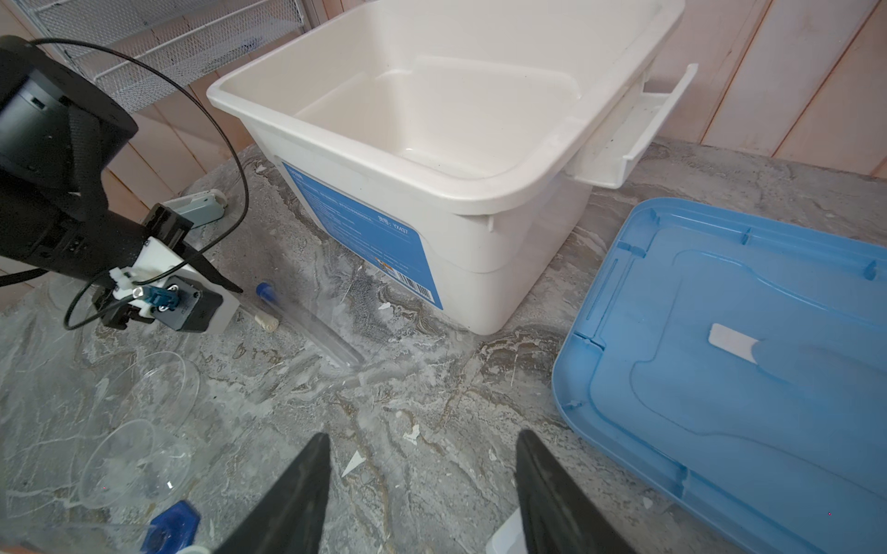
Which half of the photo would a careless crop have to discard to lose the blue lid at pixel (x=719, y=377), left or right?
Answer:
right
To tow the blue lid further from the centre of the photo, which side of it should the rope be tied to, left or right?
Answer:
right
